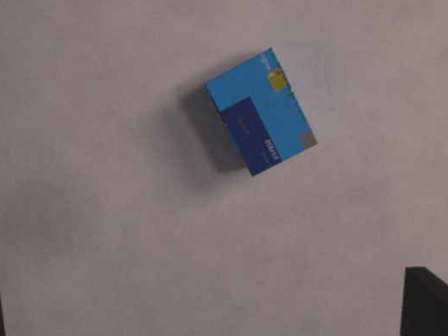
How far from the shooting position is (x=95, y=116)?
27.6 centimetres

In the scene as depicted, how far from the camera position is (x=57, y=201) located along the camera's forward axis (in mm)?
285

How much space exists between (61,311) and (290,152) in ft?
0.628

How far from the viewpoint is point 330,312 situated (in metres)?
0.310

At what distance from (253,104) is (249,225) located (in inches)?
3.37

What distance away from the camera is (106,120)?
277mm

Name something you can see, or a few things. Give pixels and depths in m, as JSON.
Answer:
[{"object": "box", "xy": [261, 112], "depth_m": 0.254}]

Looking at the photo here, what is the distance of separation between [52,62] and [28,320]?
0.583 ft

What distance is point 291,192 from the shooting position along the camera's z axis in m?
0.292

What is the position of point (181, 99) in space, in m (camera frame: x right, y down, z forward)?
(-0.027, -0.044, 0.277)

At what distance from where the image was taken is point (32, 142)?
277 mm

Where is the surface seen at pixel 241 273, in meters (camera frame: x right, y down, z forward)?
(0.012, 0.072, 0.302)

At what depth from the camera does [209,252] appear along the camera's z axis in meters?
0.297

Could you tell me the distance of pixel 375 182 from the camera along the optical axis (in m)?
0.294
